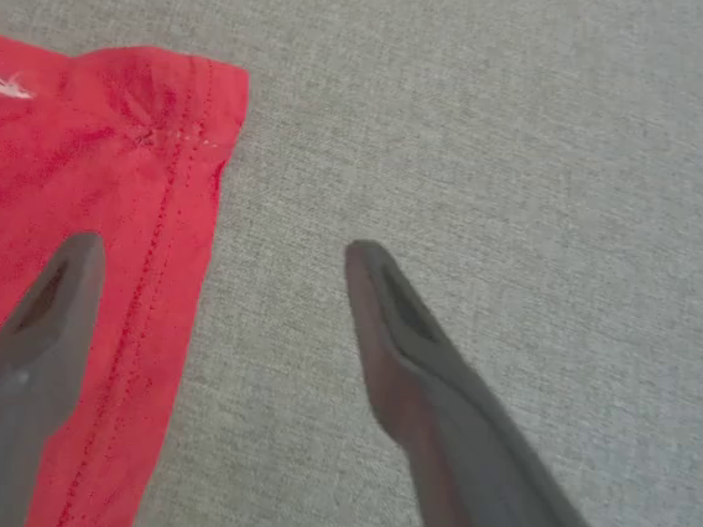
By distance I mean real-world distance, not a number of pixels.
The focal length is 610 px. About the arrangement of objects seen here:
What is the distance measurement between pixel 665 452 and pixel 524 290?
58 millimetres

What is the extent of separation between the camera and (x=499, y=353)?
0.628ft

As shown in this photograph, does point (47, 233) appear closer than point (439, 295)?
Yes

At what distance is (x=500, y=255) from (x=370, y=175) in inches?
1.78

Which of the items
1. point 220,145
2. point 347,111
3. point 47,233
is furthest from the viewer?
point 347,111

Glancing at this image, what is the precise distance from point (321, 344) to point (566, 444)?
73 mm

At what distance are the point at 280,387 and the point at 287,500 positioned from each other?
0.028 m

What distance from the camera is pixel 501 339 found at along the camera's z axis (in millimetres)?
193

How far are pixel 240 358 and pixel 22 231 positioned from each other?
68 millimetres

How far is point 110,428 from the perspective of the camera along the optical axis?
14.8cm

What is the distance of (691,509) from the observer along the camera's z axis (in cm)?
20.1

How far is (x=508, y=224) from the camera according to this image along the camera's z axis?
20.4cm

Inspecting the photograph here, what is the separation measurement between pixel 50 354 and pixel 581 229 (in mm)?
177

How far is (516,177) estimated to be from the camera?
0.210 metres

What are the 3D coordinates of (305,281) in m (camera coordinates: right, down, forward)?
(-0.013, 0.005, 0.177)

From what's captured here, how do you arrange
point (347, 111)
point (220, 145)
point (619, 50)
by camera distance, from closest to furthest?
point (220, 145) < point (347, 111) < point (619, 50)

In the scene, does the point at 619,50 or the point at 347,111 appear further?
the point at 619,50

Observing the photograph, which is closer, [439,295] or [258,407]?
[258,407]

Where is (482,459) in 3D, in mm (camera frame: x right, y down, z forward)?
(14, 22, 76)

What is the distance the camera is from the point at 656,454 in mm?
201

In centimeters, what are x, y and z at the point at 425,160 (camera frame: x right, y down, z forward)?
(2.3, -3.3, 20.0)

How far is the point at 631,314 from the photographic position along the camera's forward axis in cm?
21.0

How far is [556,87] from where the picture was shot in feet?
0.745
